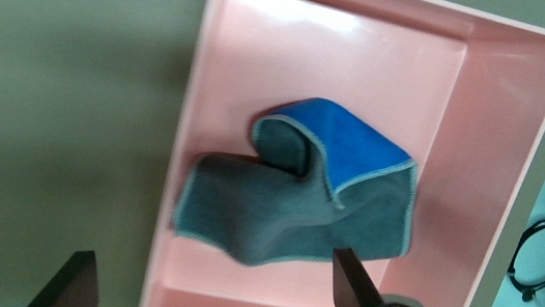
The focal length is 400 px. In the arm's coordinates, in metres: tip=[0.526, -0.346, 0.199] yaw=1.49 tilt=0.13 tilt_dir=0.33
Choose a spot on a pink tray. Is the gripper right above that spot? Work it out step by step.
Pink tray: at (460, 83)
Where the gripper would land: (216, 124)
Gap right in the image ≈ 0.219 m
Gap up in the image ≈ 0.033 m
Image right, in the arm's axes = (cos(yaw), sin(yaw)) = (cos(1.49), sin(1.49)) = (0.081, 0.997)
Image up, in the arm's axes = (-sin(yaw), cos(yaw)) = (-0.997, 0.081)
Move = gap right * image right + gap up * image up = 0.219 * (0.081, 0.997) + 0.033 * (-0.997, 0.081) = (-0.015, 0.221) m
Target = tip + move = (0.526, -0.346) + (-0.015, 0.221) = (0.511, -0.125) m
Length of the move = sqrt((-0.015)^2 + 0.221^2) = 0.222 m
Lined up (within 0.02 m)? 0.222 >= 0.02, so no
